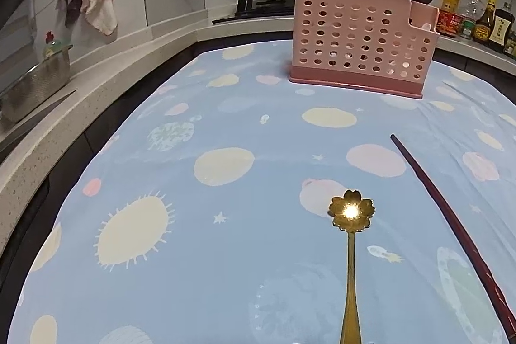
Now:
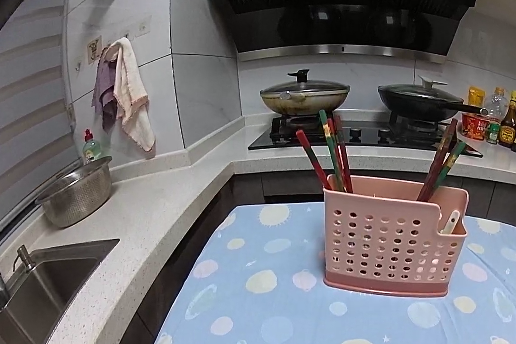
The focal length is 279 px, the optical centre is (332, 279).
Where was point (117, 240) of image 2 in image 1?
[73, 91]
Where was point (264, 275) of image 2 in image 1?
[226, 77]
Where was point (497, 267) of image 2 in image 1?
[472, 97]
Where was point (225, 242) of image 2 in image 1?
[186, 74]
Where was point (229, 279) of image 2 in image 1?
[187, 88]
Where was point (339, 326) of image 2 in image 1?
[306, 100]
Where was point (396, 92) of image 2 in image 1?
out of view
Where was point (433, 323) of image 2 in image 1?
[411, 108]
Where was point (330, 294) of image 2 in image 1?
[296, 85]
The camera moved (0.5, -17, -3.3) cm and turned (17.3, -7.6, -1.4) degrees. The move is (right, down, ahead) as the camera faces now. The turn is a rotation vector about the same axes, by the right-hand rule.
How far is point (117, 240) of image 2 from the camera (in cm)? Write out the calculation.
In image 1: (73, 91)
Lens distortion: too large to triangulate
Estimated depth ≈ 40.0 cm
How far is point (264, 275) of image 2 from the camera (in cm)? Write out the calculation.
In image 1: (226, 77)
Lens distortion: too large to triangulate
Estimated depth ≈ 40.4 cm
